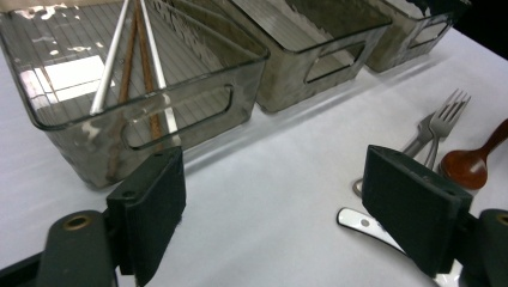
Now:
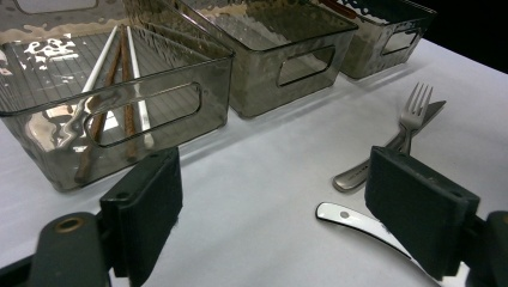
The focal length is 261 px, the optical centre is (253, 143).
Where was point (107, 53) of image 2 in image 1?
[122, 29]
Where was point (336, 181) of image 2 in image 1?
[356, 185]
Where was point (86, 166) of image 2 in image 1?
[117, 166]
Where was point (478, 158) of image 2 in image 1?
[491, 165]
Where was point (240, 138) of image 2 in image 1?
[263, 134]
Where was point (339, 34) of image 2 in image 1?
[373, 29]
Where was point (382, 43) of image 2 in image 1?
[412, 37]
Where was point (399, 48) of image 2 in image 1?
[426, 40]
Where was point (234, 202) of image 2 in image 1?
[259, 205]
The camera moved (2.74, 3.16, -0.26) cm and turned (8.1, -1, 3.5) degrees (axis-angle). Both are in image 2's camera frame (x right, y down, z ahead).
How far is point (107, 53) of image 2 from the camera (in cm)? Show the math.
In image 1: (122, 29)
Lens distortion: small
Corrected for the turn = (122, 29) rotated by (-8.1, 1, -3.5) degrees = (128, 79)
Shift in y = 79 − 53 = 26 px
Pixels from centre = 79 − 143 = -64 px
Depth = (focal length × move down − pixels from centre × move ahead) ÷ shift = (261 × 3.16 − (-64) × (-0.26)) ÷ 26 = (824.76 − 16.64) ÷ 26 = 808.12 ÷ 26 = 31.1 cm
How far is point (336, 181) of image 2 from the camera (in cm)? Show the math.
In image 1: (356, 185)
Lens distortion: small
Corrected for the turn = (356, 185) rotated by (-8.1, 1, -3.5) degrees = (368, 218)
Shift in y = 218 − 181 = 37 px
Pixels from centre = 218 − 143 = 75 px
Depth = (focal length × move down − pixels from centre × move ahead) ÷ shift = (261 × 3.16 − 75 × (-0.26)) ÷ 37 = (824.76 − (-19.5)) ÷ 37 = 844.26 ÷ 37 = 22.8 cm
